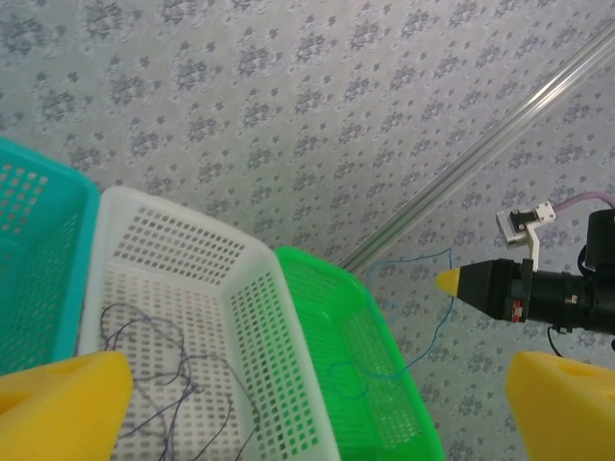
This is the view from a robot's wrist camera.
### Need depth of the spot at pixel (338, 415) from the camera.
Roughly 59.5cm

### Farther one, the spot at pixel (461, 157) or the spot at pixel (349, 149)?
The spot at pixel (461, 157)

### Give the depth of the spot at pixel (543, 447) relative to the camera.
Roughly 8.1cm

